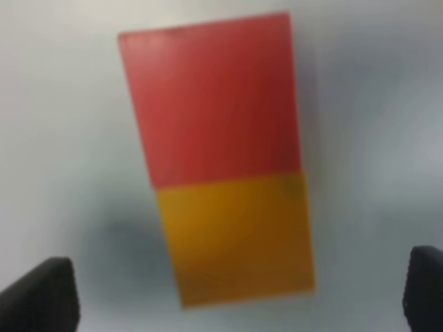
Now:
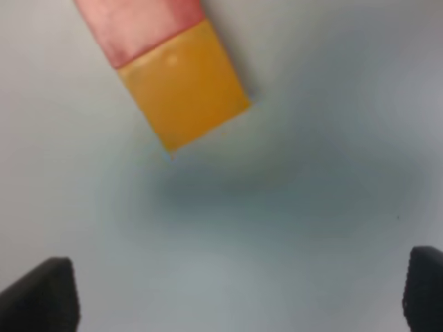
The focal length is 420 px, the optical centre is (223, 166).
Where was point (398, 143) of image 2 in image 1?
out of view
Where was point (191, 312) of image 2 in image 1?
out of view
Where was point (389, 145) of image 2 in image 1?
out of view
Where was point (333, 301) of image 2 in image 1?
out of view
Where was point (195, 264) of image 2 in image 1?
out of view
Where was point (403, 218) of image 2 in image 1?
out of view
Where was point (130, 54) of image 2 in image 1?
[188, 175]
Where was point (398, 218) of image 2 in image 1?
out of view
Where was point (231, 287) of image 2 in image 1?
out of view
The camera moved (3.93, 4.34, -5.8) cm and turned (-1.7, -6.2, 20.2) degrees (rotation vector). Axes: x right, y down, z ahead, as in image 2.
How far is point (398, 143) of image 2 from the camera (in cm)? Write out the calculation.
In image 1: out of view, so can't triangulate
Estimated depth ≈ 22.6 cm
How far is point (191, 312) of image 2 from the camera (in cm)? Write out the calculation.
In image 1: out of view, so can't triangulate
Estimated depth ≈ 24.6 cm
